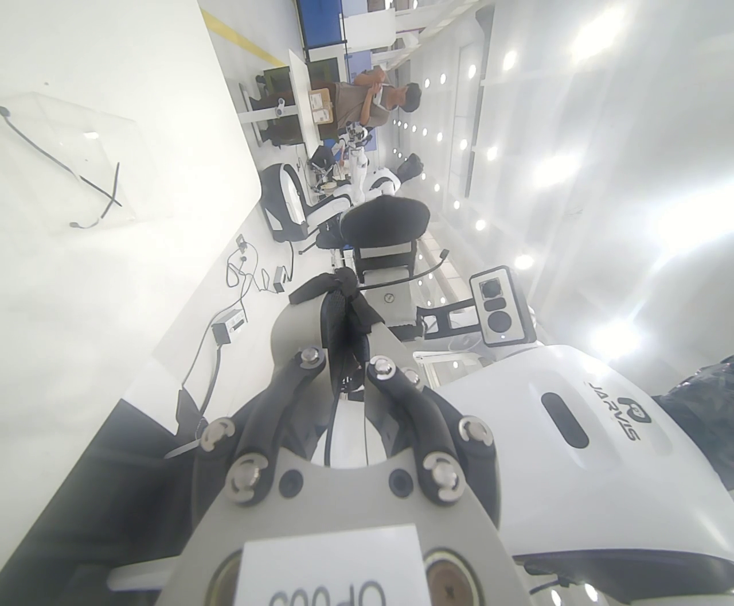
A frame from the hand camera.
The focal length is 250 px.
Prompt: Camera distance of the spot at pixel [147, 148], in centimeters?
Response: It's 32.0 cm away.

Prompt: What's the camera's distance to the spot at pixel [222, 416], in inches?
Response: Somewhere near 57.7 in.

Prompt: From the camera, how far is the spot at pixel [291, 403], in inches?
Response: Depth: 3.1 in.

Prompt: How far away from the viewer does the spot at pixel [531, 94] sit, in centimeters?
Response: 366.4 cm, roughly.

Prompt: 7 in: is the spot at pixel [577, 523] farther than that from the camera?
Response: Yes

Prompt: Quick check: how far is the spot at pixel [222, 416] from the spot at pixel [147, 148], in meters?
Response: I get 1.507 m.

